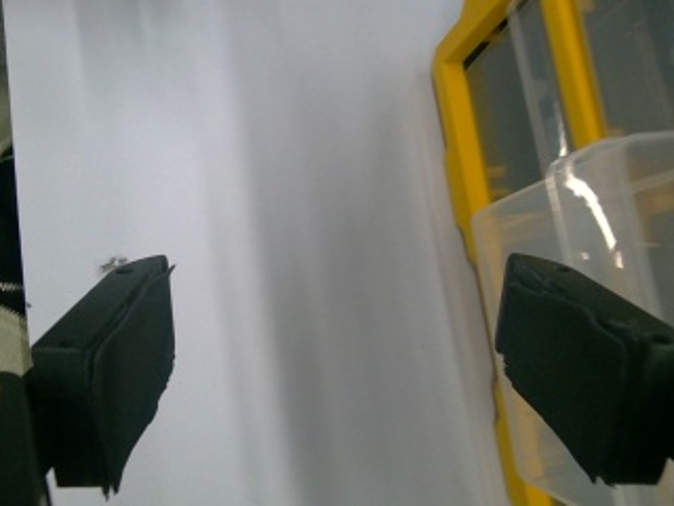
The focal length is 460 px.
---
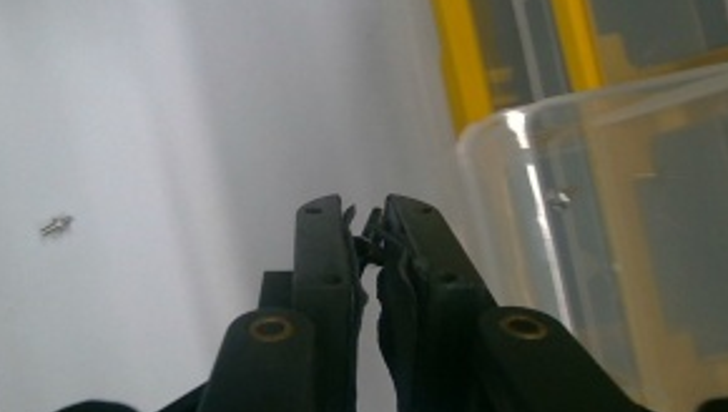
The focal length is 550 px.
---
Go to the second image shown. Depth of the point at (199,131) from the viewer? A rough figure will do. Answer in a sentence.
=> Looking through the camera, the point at (199,131) is about 30 cm away.
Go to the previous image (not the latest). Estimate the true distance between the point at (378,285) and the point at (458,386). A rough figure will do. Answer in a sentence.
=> The segment joining the point at (378,285) and the point at (458,386) has a length of 9 cm.
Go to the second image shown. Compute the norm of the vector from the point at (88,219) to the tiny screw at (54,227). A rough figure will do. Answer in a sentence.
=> A straight line from the point at (88,219) to the tiny screw at (54,227) would be 2 cm long.
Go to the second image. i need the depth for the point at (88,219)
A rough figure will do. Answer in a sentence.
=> The camera depth at the point at (88,219) is 29 cm.
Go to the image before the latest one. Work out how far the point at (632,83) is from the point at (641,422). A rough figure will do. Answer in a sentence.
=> The distance from the point at (632,83) to the point at (641,422) is 19 cm.
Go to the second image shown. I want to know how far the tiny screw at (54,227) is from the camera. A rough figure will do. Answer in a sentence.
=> Along the camera's viewing axis, the tiny screw at (54,227) is 28 cm out.
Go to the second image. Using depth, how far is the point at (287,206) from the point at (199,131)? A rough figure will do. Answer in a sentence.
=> The actual distance between the point at (287,206) and the point at (199,131) is close to 7 cm.
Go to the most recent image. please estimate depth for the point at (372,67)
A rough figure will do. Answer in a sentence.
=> From the lens, the point at (372,67) is about 33 cm away.
